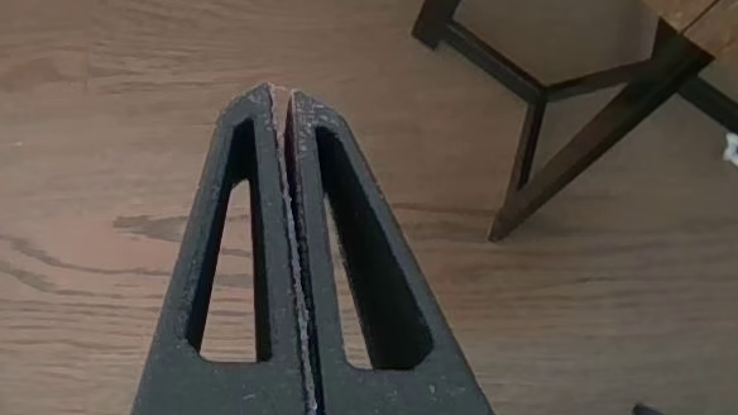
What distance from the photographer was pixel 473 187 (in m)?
0.848

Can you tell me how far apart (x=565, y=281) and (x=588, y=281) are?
0.070 feet

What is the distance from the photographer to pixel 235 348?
769mm

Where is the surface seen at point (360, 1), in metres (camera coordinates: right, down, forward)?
(-0.010, -0.221, 0.886)

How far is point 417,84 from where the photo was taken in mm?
869

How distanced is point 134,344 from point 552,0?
0.566 meters

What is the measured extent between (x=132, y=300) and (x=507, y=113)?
0.420 m

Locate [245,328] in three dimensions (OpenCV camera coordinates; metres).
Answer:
(-0.118, 0.114, 0.783)

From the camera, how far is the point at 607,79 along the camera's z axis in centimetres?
81.4

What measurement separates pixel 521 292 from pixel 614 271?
92 mm

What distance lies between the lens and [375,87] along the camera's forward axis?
2.828 feet

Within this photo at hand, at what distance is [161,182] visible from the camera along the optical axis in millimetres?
803

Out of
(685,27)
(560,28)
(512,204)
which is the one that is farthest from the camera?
(560,28)

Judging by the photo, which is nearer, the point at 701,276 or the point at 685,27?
the point at 685,27

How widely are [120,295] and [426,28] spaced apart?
0.406m

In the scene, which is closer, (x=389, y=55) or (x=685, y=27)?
(x=685, y=27)

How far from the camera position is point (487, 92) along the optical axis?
87.6cm

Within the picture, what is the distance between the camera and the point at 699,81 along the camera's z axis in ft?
2.840

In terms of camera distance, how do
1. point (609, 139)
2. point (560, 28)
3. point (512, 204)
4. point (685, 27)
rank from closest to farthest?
point (685, 27) < point (609, 139) < point (512, 204) < point (560, 28)

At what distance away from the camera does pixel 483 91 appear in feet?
2.877

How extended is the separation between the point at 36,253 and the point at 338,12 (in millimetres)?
402

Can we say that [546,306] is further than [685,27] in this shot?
Yes

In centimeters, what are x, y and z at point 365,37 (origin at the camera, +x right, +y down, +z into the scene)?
(-0.5, -18.0, 87.6)
